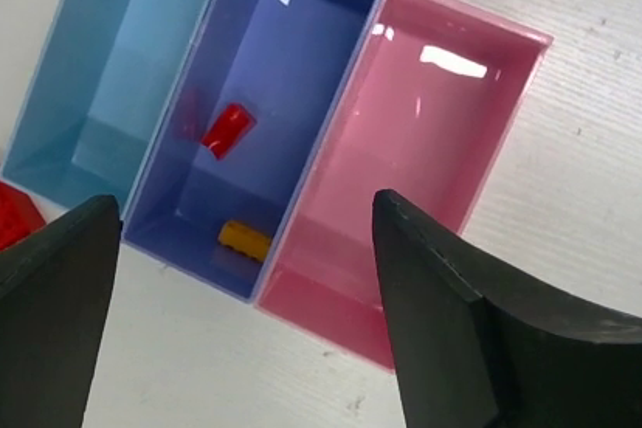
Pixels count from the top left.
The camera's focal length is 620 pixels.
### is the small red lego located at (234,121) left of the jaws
yes

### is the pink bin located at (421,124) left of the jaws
no

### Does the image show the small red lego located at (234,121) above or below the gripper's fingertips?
above

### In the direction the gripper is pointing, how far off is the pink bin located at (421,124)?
5.4in

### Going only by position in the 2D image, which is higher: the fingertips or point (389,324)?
the fingertips

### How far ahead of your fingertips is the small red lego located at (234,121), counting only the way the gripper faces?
5.6in

